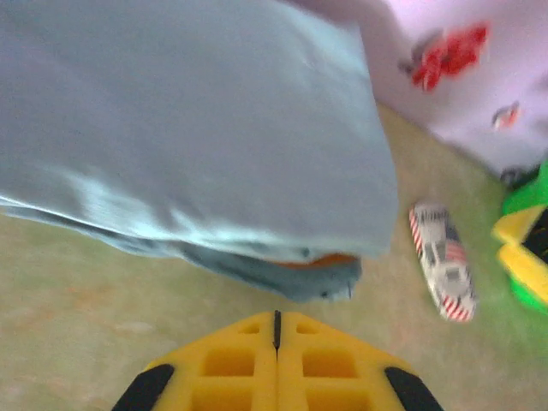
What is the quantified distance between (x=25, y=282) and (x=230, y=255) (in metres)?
0.160

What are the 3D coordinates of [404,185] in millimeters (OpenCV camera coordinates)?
(195, -30, 502)

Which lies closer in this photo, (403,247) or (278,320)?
(278,320)

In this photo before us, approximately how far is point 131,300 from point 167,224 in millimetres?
123

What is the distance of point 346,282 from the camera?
33.6cm

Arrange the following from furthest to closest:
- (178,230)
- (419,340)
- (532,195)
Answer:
(532,195), (419,340), (178,230)

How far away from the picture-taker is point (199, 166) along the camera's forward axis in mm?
228

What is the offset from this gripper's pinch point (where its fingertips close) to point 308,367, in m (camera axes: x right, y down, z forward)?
(0.006, 0.003, -0.027)

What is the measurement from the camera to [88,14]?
0.243 meters

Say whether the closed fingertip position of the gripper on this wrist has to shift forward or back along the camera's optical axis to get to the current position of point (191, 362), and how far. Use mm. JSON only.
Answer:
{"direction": "back", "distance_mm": 31}

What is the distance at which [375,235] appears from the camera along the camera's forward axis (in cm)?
27.9

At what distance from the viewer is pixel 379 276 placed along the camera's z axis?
41.7 cm

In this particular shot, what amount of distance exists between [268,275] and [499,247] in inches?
17.79

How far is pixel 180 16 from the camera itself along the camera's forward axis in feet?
0.933

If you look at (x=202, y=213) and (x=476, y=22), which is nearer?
(x=202, y=213)

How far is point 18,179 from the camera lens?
6.31 inches

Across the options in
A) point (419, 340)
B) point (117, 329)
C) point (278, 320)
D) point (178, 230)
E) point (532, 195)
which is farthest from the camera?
point (532, 195)

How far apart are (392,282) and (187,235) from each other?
1.000ft

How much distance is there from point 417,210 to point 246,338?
0.442m

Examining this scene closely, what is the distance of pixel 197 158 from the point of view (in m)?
0.231

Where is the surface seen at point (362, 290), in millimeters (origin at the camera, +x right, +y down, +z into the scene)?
(105, 101, 397)

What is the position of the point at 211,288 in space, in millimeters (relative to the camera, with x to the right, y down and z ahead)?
(-59, 79, 319)

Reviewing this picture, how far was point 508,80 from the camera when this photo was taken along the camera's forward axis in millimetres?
483

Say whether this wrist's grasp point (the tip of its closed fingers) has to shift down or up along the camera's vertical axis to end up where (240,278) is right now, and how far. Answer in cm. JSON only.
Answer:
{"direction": "down", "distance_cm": 3.7}

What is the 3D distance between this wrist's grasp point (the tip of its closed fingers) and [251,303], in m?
0.246

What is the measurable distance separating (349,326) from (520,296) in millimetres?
334

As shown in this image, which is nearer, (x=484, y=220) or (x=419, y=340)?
(x=419, y=340)
